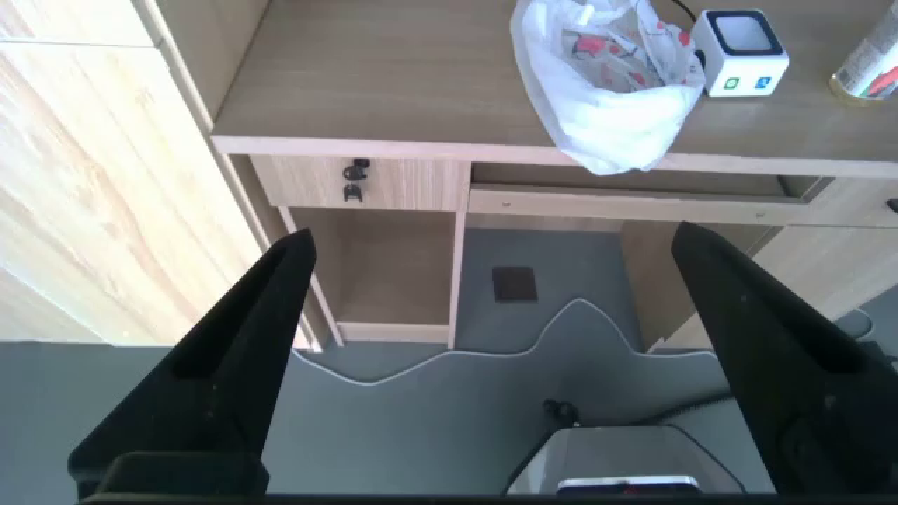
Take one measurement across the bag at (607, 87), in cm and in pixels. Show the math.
True size: about 20.8 cm
Edge pixels: (525, 87), (702, 87)
Apparent size = 702 - 525 = 177 px
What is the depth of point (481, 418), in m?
1.076
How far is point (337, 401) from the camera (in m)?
1.088
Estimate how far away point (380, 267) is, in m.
1.138
